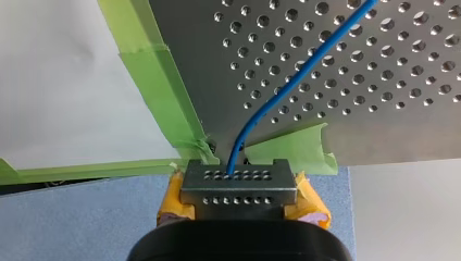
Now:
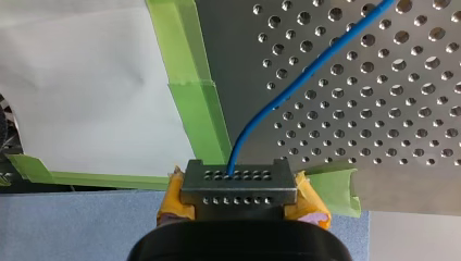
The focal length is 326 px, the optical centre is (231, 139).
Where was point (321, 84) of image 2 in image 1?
[278, 33]
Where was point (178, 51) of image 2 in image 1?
[123, 15]
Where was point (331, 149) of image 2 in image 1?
[298, 105]
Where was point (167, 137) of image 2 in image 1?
[130, 115]
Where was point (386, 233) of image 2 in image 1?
[369, 191]
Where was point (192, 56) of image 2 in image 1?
[139, 18]
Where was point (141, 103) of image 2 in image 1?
[95, 81]
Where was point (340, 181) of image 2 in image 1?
[311, 137]
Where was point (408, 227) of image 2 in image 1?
[390, 183]
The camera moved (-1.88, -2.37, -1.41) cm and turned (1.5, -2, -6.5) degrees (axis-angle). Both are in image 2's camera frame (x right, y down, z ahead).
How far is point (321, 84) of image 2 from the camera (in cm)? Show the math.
Match in image 1: (278, 33)
Lens distortion: small
Without the rotation = (278, 33) rotated by (-1.5, 2, 6.5) degrees = (300, 48)
Parallax in y = 48 - 84 = -36 px
Pixels from centre = 48 - 139 = -91 px
Depth = (focal length * move down - pixels from centre * move ahead) / parallax = (326 * (-2.37) - (-91) * (-1.41)) / (-36) = (-772.62 - 128.31) / (-36) = -900.93 / (-36) = 25.0 cm
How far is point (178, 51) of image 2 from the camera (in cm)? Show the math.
Match in image 1: (123, 15)
Lens distortion: small
Without the rotation = (123, 15) rotated by (-1.5, 2, 6.5) degrees = (150, 15)
Parallax in y = 15 - 51 = -36 px
Pixels from centre = 15 - 139 = -124 px
Depth = (focal length * move down - pixels from centre * move ahead) / parallax = (326 * (-2.37) - (-124) * (-1.41)) / (-36) = (-772.62 - 174.84) / (-36) = -947.46 / (-36) = 26.3 cm
